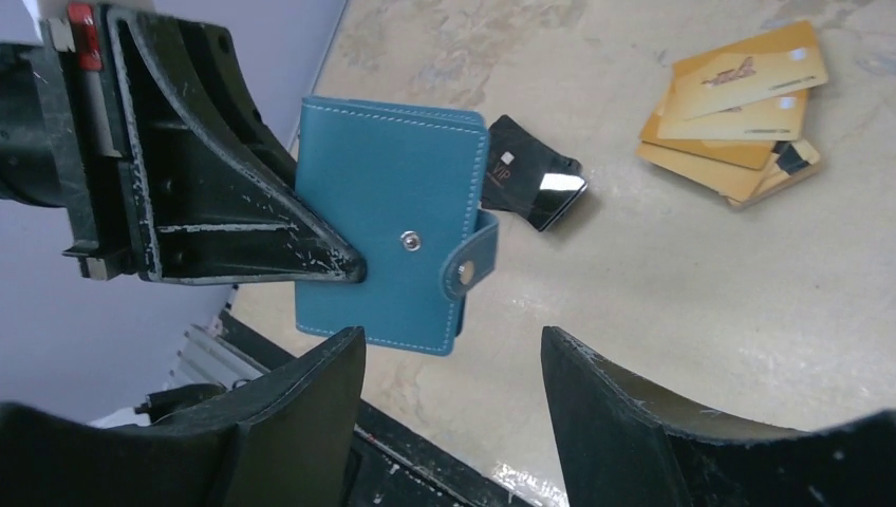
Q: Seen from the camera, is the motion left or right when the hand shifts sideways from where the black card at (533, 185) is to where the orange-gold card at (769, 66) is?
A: right
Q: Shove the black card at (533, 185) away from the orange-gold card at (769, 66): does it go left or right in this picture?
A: left
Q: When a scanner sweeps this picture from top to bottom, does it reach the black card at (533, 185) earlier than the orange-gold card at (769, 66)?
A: no
